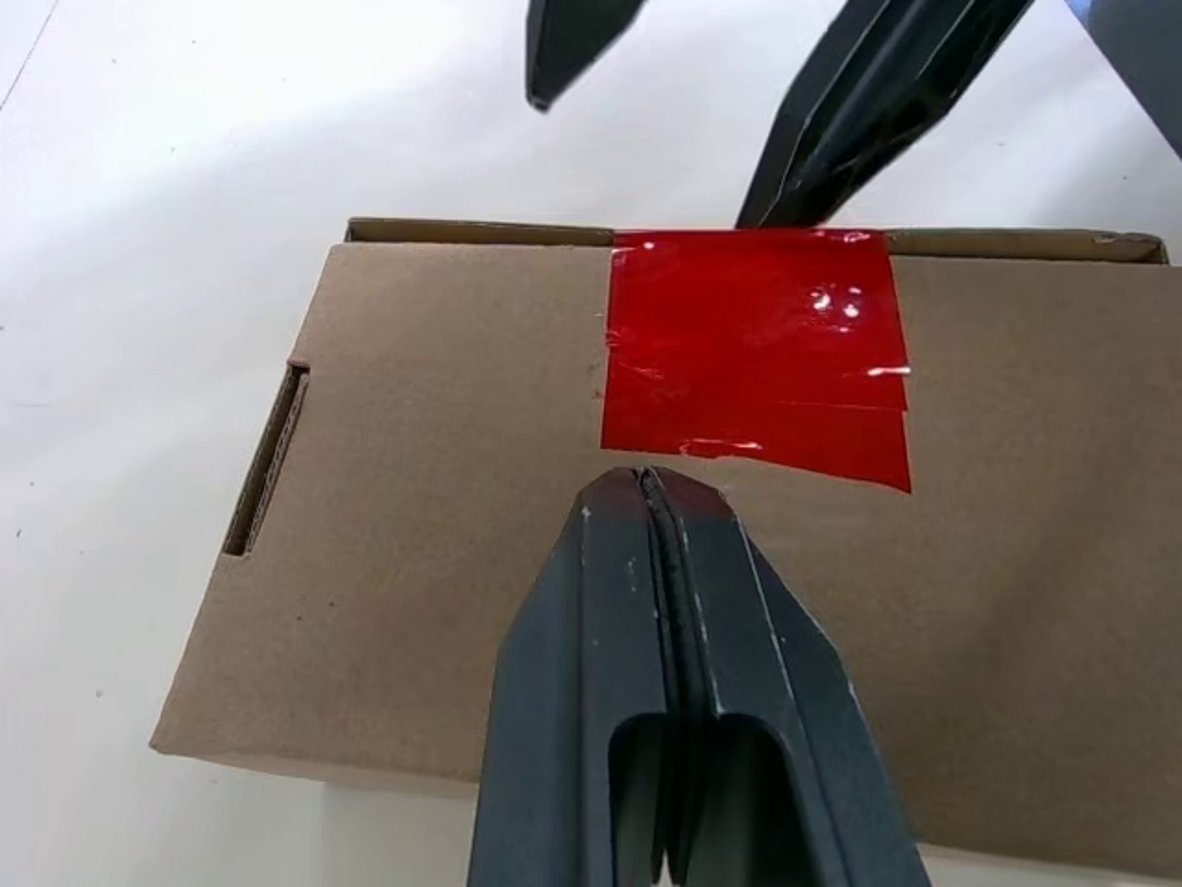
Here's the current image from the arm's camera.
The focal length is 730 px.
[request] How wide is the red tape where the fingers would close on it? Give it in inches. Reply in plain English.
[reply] Somewhere near 1.8 inches.
